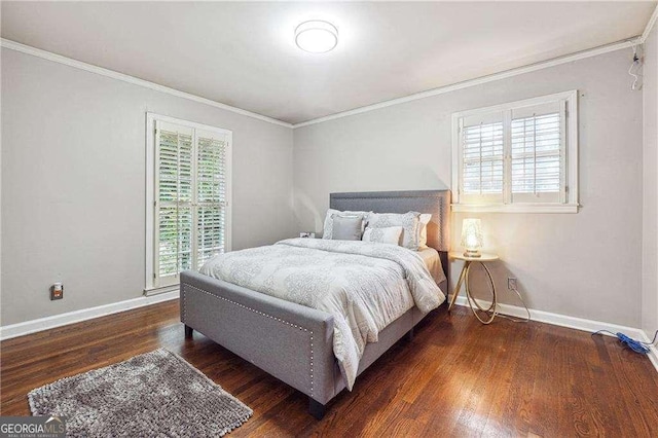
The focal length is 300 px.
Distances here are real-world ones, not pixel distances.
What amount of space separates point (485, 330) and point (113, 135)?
4236 millimetres

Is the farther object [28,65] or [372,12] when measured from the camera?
[28,65]

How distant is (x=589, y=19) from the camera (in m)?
2.27

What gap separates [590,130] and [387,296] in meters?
2.48

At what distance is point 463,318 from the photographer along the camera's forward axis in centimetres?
309

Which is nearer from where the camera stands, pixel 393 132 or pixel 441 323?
pixel 441 323

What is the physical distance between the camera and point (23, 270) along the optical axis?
2.64 metres

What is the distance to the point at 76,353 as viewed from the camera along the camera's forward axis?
91.4 inches

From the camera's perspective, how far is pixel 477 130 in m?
3.32

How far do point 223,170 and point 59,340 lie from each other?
250 cm

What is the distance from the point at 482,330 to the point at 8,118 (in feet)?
15.1

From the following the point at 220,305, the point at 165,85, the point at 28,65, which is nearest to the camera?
the point at 220,305

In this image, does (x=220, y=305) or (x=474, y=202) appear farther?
(x=474, y=202)

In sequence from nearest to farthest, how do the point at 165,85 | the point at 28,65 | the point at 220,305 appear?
the point at 220,305
the point at 28,65
the point at 165,85

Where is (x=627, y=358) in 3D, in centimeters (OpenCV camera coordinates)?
(224, 105, 223)

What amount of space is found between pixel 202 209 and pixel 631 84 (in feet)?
15.0

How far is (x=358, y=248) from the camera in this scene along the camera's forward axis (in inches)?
111

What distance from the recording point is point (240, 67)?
9.98 feet

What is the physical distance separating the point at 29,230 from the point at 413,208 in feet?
12.7

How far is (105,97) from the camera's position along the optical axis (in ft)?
10.2

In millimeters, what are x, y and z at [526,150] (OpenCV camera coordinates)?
(2011, -695, 3025)

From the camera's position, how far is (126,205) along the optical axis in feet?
10.7

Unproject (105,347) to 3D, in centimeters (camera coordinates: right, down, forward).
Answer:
(-182, 104, 242)
